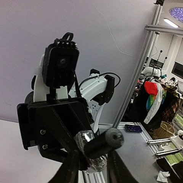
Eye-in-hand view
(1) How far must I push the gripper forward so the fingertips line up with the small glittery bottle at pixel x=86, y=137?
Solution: 1.8 centimetres
